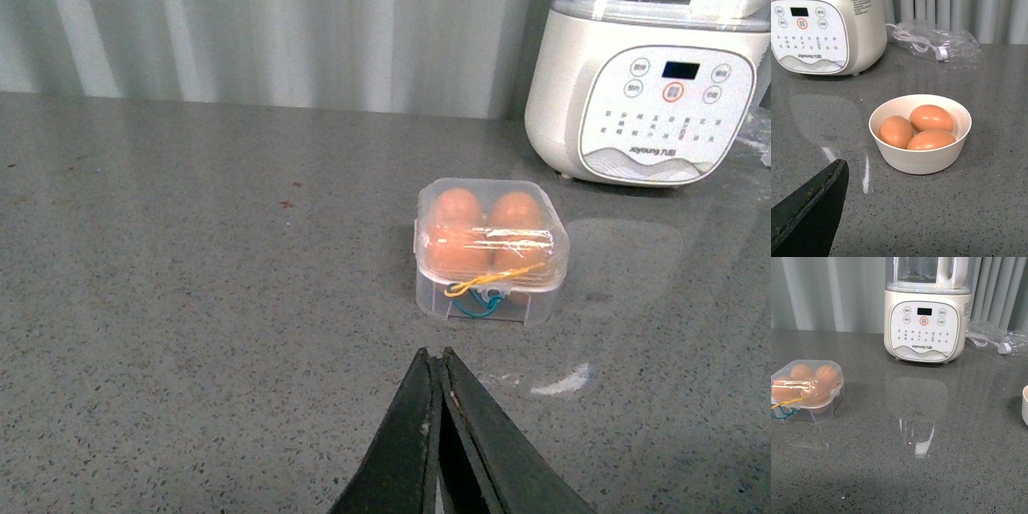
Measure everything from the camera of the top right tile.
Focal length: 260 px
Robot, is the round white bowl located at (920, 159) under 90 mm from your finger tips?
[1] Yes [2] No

2

